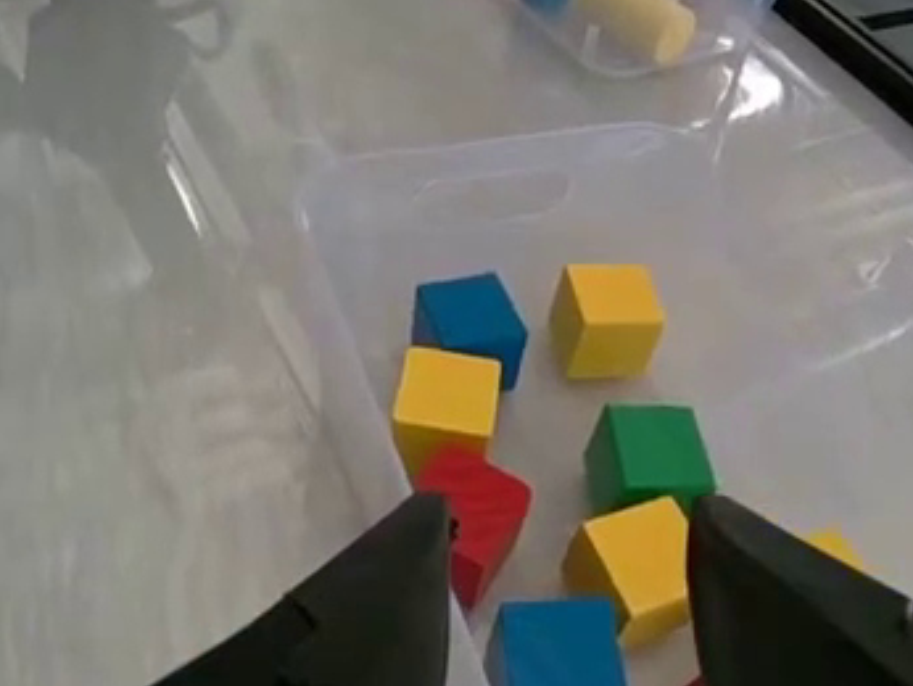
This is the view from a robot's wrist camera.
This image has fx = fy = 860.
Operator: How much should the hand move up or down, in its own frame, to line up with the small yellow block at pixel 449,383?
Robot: Down: 31 millimeters
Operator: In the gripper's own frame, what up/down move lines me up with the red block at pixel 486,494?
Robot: Down: 52 millimeters
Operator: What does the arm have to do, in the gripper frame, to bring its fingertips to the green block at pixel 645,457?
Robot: Right: 38 millimeters; down: 49 millimeters; forward: 138 millimeters
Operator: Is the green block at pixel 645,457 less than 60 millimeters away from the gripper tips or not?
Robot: No
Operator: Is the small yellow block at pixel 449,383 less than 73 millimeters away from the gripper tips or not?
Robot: No
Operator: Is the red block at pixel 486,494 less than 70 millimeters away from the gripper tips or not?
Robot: No
